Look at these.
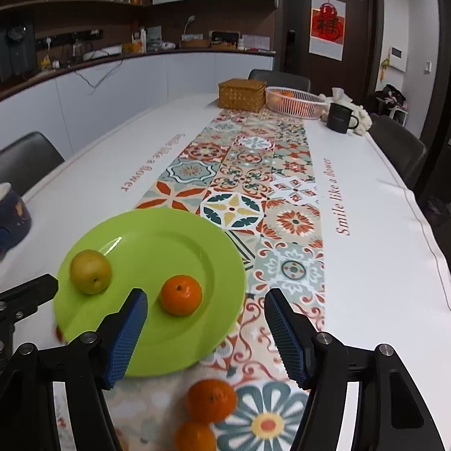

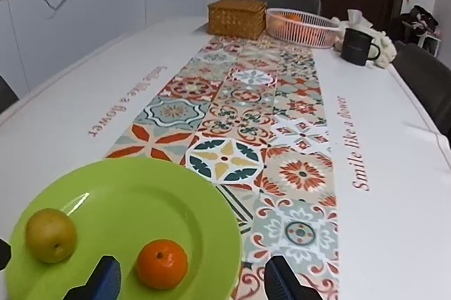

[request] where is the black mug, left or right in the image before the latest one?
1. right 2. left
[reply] 1.
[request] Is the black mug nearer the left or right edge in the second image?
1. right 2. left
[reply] 1.
